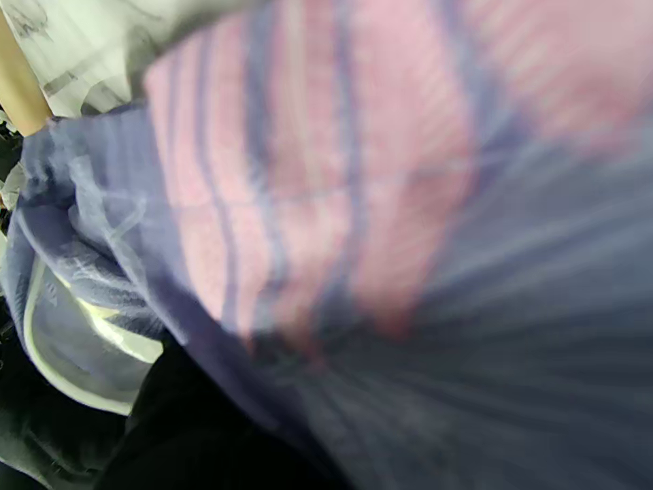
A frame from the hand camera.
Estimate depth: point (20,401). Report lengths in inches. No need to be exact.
I'd estimate 7 in.
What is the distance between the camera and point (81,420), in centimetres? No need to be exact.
Its depth is about 17 cm.
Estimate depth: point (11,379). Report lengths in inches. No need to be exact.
Point (11,379) sits about 7 in away.
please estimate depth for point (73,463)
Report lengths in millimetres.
Estimated at 162 mm.
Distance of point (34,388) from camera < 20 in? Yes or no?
Yes.
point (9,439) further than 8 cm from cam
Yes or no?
Yes.
